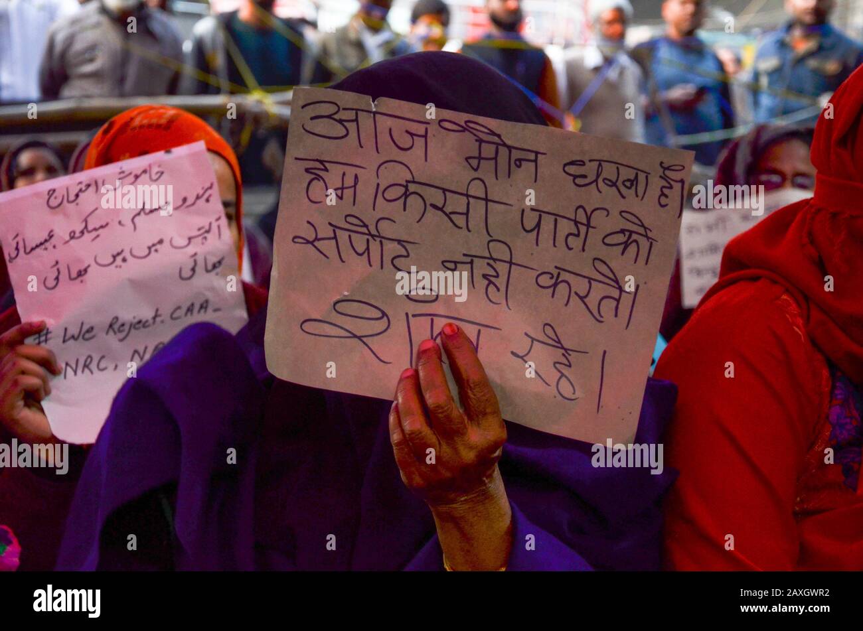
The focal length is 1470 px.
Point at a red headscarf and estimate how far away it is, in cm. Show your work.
Location: (160, 138)
Opposite edges: (104, 124), (239, 169)
Apparent size = sqrt((239 - 104)^2 + (169 - 124)^2) = 142 px
Physical size ≈ 17.8 cm
Depth = focal length * physical size / apparent size = 1470 * 17.8 / 142 = 184.3 cm
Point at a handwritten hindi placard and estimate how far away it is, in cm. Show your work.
Location: (490, 229)
Opposite edges: (279, 215), (663, 294)
Apparent size = sqrt((663 - 279)^2 + (294 - 215)^2) = 392 px
Physical size ≈ 33.4 cm
Depth = focal length * physical size / apparent size = 1470 * 33.4 / 392 = 125.2 cm
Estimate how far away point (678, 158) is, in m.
1.234
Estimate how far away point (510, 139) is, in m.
1.249
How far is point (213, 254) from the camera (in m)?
1.581
